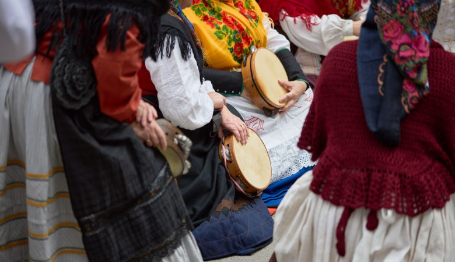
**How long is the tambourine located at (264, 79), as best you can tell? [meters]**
0.27

